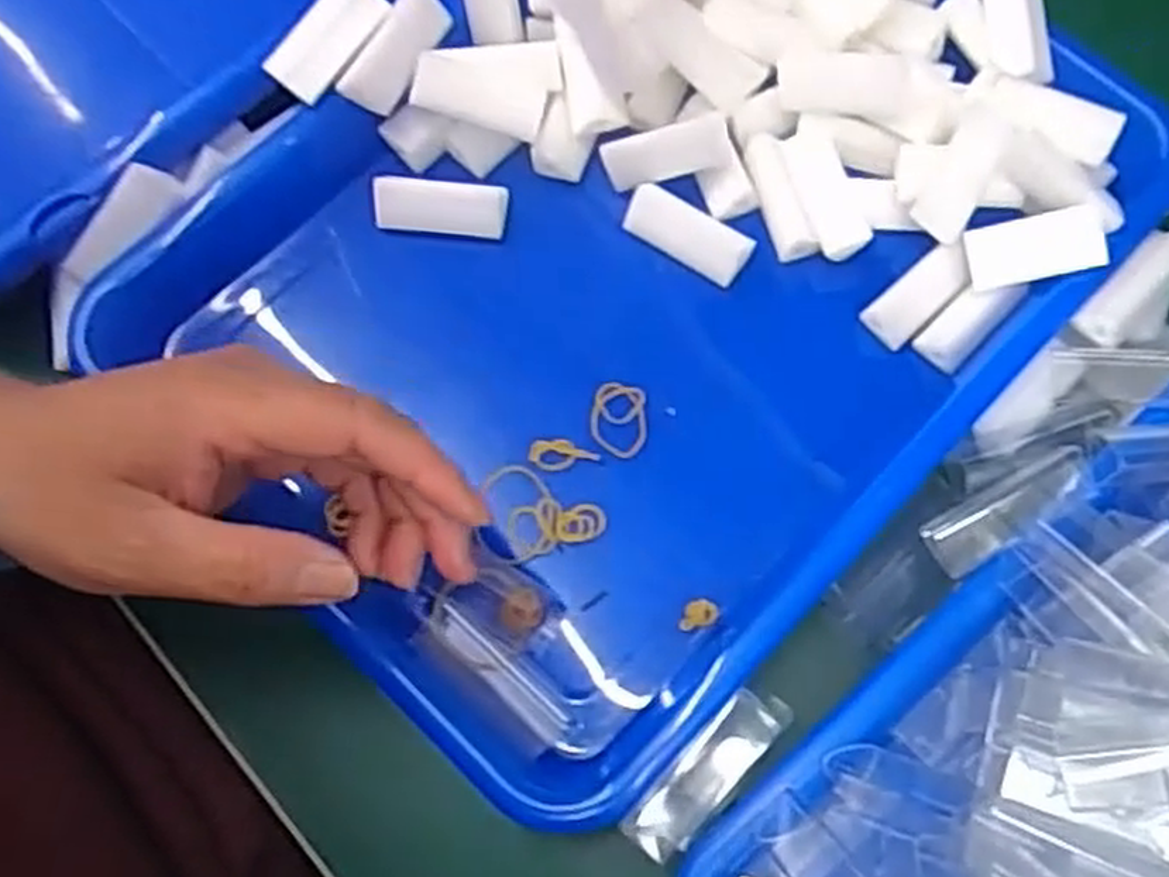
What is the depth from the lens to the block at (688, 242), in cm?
39.5
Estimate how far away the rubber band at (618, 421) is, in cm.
37.2
